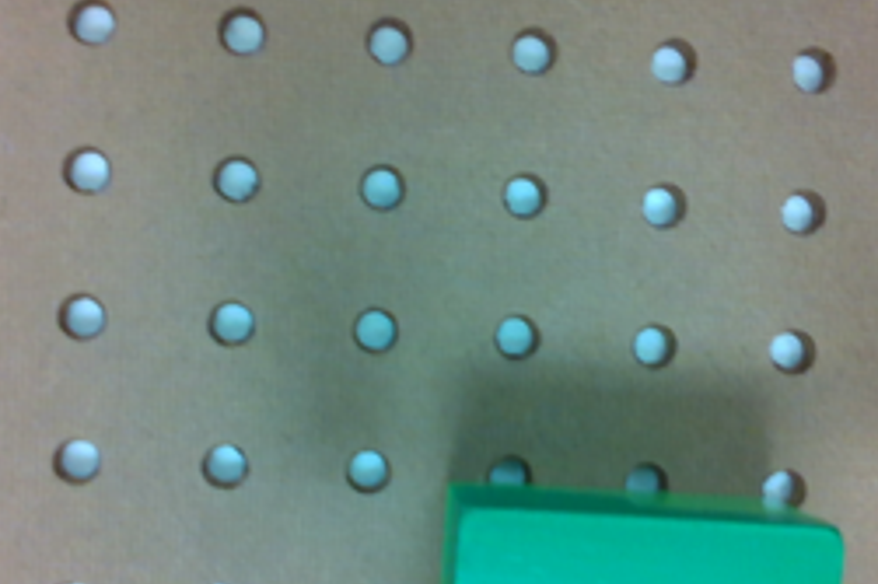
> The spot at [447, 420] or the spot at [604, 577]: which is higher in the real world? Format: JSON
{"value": "spot at [604, 577]"}
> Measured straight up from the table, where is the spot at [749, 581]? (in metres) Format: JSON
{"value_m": 0.032}
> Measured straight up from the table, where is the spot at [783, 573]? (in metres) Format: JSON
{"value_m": 0.032}
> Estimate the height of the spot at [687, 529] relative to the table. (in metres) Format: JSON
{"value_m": 0.032}
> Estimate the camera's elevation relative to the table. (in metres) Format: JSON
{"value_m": 0.192}
